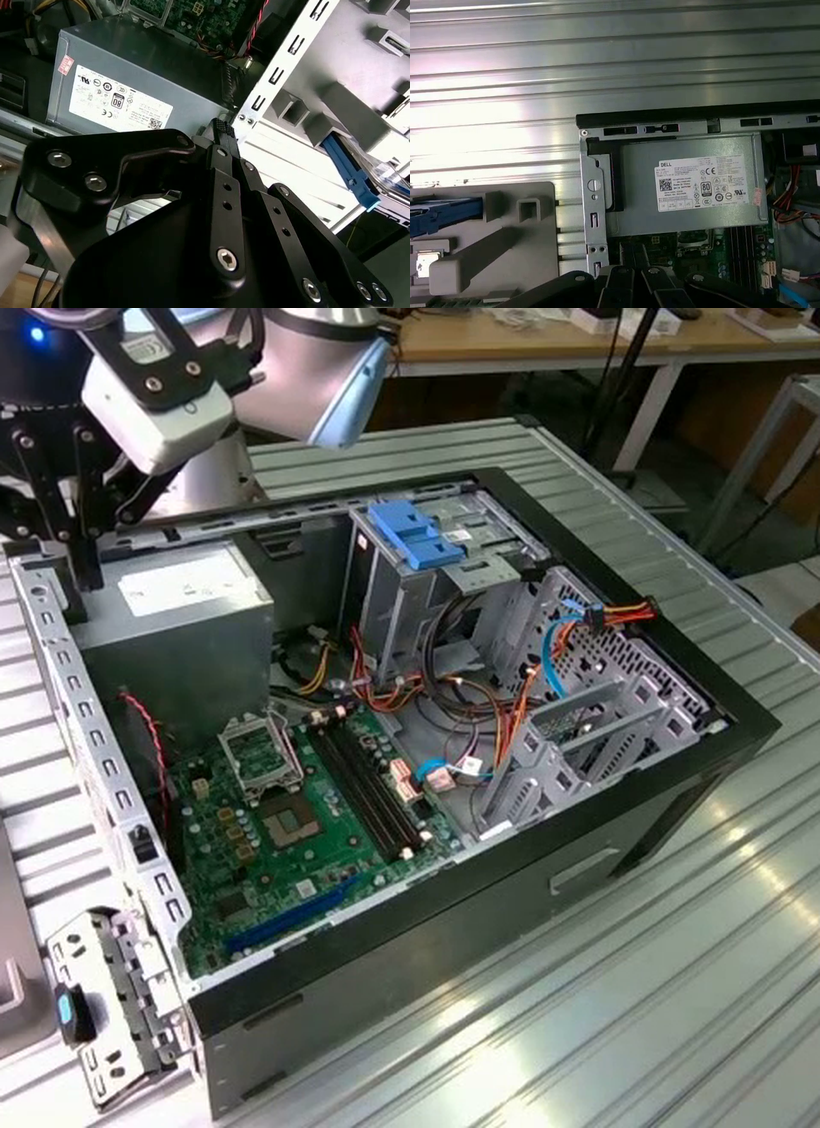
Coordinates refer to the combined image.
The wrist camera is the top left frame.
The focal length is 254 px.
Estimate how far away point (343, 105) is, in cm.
30.3
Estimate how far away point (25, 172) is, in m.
0.068
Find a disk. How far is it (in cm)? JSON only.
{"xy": [349, 168], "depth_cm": 28.4}
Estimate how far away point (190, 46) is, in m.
0.302
